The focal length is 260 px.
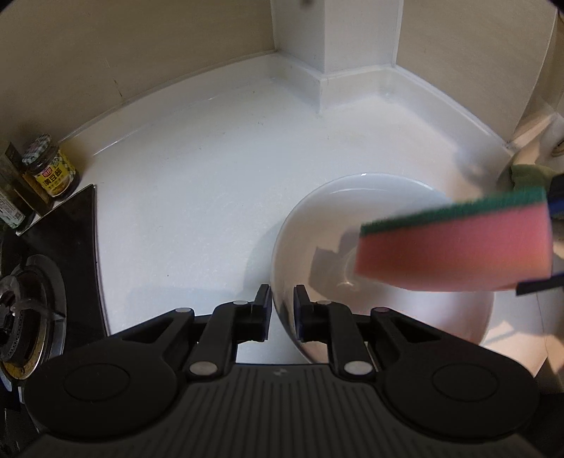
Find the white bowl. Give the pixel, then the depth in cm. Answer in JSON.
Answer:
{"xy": [310, 218], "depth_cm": 18.5}

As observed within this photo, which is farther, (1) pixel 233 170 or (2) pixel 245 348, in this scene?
(1) pixel 233 170

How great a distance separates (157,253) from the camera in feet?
0.826

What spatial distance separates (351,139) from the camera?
12.86 inches

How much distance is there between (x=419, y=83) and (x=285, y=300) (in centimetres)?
37.1

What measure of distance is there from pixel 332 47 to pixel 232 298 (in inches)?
13.13

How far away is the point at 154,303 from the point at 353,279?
0.180 metres

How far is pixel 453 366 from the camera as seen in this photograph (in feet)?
0.171

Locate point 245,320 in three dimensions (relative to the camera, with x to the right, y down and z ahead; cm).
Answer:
(-1.4, 3.6, 10.1)

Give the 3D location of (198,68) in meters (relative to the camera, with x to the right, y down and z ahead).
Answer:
(-0.136, -0.264, 0.358)

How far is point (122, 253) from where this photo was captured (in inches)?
10.01

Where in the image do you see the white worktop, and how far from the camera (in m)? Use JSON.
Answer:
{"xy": [197, 197], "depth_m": 0.287}

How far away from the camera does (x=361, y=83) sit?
0.353 meters

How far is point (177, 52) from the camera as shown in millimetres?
318

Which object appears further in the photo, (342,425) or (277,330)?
(277,330)

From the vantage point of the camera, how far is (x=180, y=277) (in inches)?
9.32

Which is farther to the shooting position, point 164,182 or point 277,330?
point 164,182

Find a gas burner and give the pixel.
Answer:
(25,310)

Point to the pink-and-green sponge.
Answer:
(455, 243)

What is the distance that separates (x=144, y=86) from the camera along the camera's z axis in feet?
1.098

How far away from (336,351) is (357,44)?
38.8 cm
